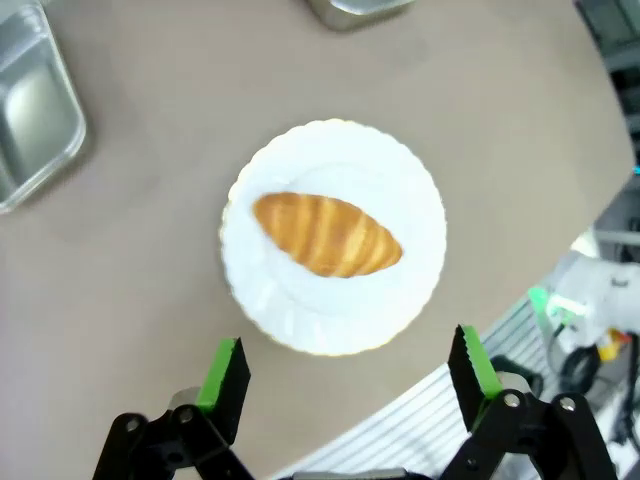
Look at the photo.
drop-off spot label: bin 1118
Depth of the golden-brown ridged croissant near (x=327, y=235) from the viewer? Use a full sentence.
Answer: The camera is separated from the golden-brown ridged croissant near (x=327, y=235) by 30.6 cm.
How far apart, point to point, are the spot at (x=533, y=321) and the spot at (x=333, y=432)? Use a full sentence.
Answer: The straight-line distance between the spot at (x=533, y=321) and the spot at (x=333, y=432) is 47.0 cm.
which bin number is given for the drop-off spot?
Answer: bin 1118
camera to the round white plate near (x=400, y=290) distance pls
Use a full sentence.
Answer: Looking through the camera, the round white plate near (x=400, y=290) is about 36.2 cm away.
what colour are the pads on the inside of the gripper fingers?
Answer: bright green
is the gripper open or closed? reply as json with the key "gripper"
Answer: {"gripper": "open"}
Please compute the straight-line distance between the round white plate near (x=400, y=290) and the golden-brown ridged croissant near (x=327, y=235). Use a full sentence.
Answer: Measured point to point, the round white plate near (x=400, y=290) and the golden-brown ridged croissant near (x=327, y=235) are 10.9 cm apart.
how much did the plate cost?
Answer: can't tell from the photo
